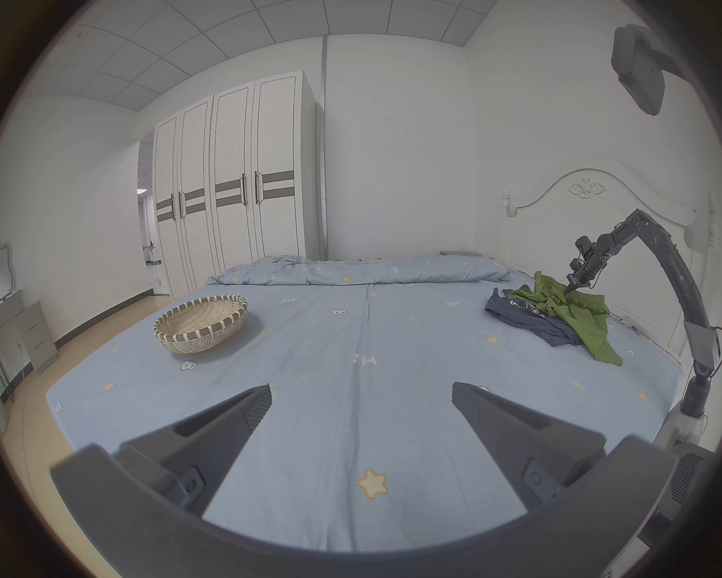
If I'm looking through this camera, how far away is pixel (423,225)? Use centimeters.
Along the camera's viewing axis, pixel (423,225) is 182.3 centimeters out.
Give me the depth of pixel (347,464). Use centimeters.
Pixel (347,464) has a depth from the camera of 19.3 centimeters.
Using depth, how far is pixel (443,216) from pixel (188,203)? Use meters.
Straight-line distance, pixel (443,216) to pixel (188,203): 2.365 meters.
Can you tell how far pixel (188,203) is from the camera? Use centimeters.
In this image, the depth of pixel (188,203) is roughly 123.7 centimeters.
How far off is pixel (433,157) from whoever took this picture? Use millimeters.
Relative to the camera, pixel (433,157) sits at a depth of 1590 millimeters.
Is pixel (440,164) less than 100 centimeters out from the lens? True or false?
false
